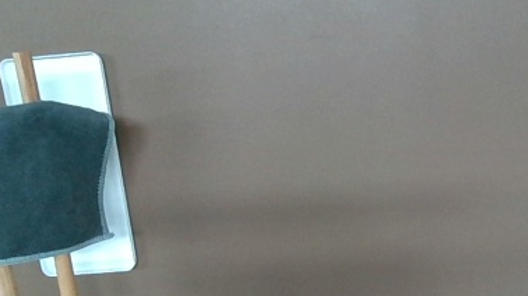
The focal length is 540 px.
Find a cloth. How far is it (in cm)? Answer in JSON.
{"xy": [32, 159], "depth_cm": 47.0}
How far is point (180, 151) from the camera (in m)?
0.59
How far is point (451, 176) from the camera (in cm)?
59.5
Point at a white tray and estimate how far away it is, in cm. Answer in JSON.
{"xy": [70, 77], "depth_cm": 56.7}
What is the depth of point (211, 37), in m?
0.56
